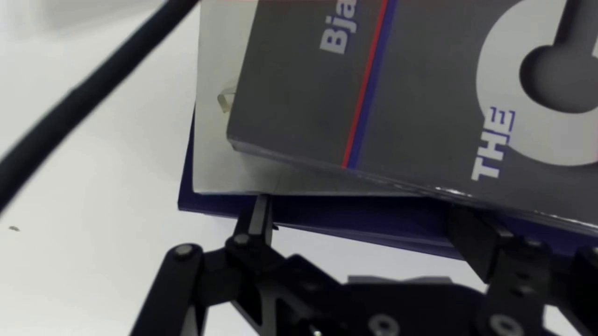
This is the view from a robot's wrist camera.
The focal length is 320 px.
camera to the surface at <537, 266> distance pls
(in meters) approximately 0.094 meters
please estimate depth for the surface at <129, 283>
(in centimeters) approximately 21.0 centimeters
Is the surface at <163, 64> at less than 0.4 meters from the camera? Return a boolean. true
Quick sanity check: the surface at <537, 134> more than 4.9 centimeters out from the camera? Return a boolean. true
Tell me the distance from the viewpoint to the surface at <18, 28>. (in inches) approximately 9.0 inches
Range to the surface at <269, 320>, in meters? approximately 0.095 meters
